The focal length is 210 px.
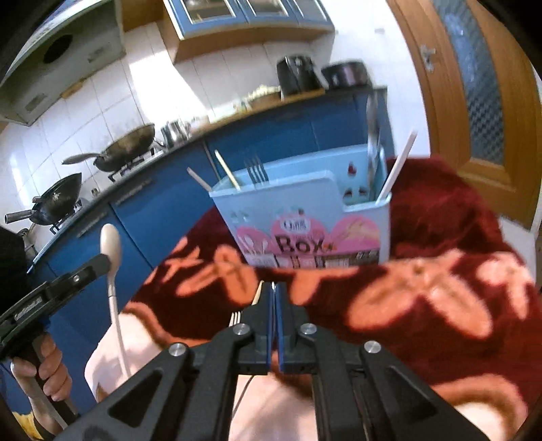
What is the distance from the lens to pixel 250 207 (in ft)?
0.696

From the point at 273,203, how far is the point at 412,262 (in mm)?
155

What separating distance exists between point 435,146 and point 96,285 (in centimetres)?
187.8

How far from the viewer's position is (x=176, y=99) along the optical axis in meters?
0.894

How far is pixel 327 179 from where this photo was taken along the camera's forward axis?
0.163m

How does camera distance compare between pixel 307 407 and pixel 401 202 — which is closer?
pixel 307 407

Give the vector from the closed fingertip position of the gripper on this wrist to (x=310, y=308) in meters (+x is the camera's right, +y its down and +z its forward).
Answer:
(0.035, 0.032, 0.056)

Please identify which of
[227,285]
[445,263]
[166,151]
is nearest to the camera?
[445,263]

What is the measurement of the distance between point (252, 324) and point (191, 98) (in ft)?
4.134

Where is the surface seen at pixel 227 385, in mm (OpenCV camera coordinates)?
(-13, 46, 50)

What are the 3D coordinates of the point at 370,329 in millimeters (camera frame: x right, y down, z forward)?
(81, 77, 144)

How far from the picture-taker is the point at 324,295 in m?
0.192

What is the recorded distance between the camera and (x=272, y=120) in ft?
2.371

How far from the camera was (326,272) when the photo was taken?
0.216m

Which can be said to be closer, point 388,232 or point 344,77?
point 388,232

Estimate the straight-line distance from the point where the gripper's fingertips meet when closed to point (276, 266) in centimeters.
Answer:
12.9

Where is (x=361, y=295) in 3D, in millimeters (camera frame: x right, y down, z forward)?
(84, 56, 175)

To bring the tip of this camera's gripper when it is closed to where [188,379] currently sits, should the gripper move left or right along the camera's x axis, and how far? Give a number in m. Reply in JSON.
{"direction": "left", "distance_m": 0.032}

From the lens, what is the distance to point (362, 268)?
20.1 centimetres

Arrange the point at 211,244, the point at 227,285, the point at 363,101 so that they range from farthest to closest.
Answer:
the point at 363,101
the point at 211,244
the point at 227,285

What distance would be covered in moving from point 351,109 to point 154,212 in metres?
1.060

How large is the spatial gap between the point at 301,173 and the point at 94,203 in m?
0.650

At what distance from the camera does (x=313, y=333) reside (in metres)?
0.075

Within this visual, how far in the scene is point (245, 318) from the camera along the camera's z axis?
8.9 cm

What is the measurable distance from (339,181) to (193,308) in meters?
0.233

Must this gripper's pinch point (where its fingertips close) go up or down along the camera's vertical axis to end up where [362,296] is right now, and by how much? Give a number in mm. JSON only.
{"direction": "down", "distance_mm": 20}
